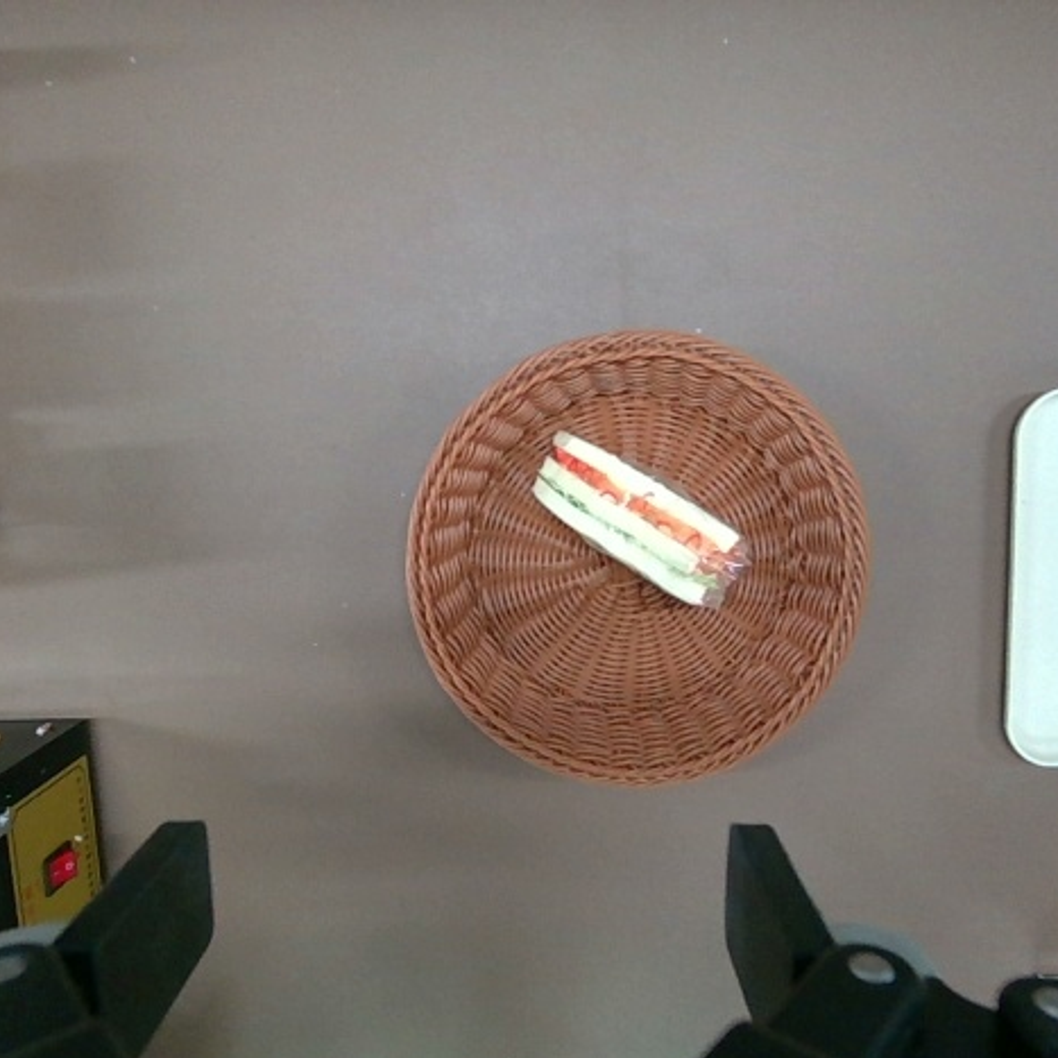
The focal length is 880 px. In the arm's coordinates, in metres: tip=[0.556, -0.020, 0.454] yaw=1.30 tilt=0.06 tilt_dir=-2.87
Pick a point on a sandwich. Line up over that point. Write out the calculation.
Sandwich: pixel (635, 522)
Going straight down, the gripper lands at: (538, 556)
Error right in the image ≈ 0.059 m
Error up in the image ≈ 0.029 m
Image right, in the arm's axes = (cos(yaw), sin(yaw)) = (cos(1.30), sin(1.30)) = (0.267, 0.964)
Image up, in the arm's axes = (-sin(yaw), cos(yaw)) = (-0.964, 0.267)
Move = error right · image right + error up · image up = 0.059 · (0.267, 0.964) + 0.029 · (-0.964, 0.267) = (-0.012, 0.065) m
Goal = tip + move = (0.556, -0.020) + (-0.012, 0.065) = (0.544, 0.045) m
Length of the move = √((-0.012)² + 0.065²) = 0.066 m
Lined up before the move (within 0.02 m)? 0.066 ≥ 0.02, so no
